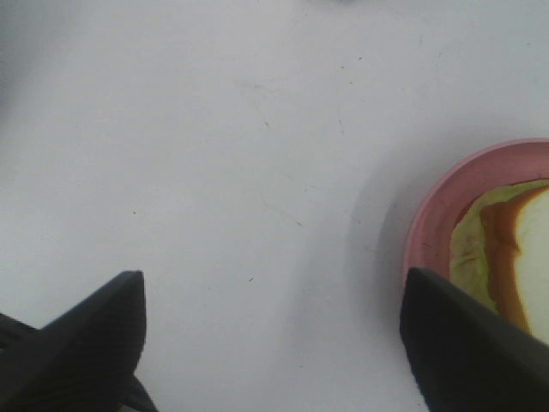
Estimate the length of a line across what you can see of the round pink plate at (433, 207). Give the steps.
Physical size ≈ 13.2 cm
Opposite edges: (402, 270), (534, 139)
Size in pixels = √((534 - 402)² + (270 - 139)²) = 186 px
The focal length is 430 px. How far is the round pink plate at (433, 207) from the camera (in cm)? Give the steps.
Distance = focal length · physical size / size in pixels = 430 · 13.2 / 186 = 30.5 cm
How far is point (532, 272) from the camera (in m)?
0.269
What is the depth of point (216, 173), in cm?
32.9
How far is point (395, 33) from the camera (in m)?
0.355
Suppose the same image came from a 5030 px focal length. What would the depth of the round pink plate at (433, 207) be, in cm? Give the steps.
Distance = focal length · physical size / size in pixels = 5030 · 13.2 / 186 = 357.0 cm
